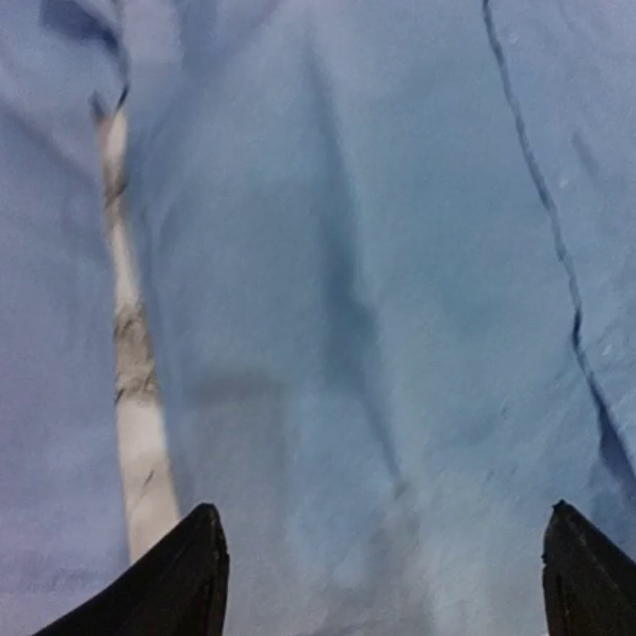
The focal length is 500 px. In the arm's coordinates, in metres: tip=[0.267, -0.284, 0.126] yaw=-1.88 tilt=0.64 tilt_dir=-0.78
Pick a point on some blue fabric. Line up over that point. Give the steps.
Blue fabric: pixel (25, 527)
Spot straight below the gripper: (303, 444)
Gap right in the image ≈ -0.116 m
Gap up in the image ≈ -0.039 m
Image right, in the arm's axes = (cos(yaw), sin(yaw)) = (cos(-1.88), sin(-1.88)) = (-0.304, -0.953)
Image up, in the arm's axes = (-sin(yaw), cos(yaw)) = (0.953, -0.304)
Move = gap right × image right + gap up × image up = -0.116 × (-0.304, -0.953) + (-0.039) × (0.953, -0.304) = (-0.002, 0.122) m
Goal = tip + move = (0.267, -0.284) + (-0.002, 0.122) = (0.265, -0.162) m
Length of the move = √((-0.002)² + 0.122²) = 0.122 m
Lined up before moving (within 0.02 m)? 0.122 ≥ 0.02, so no
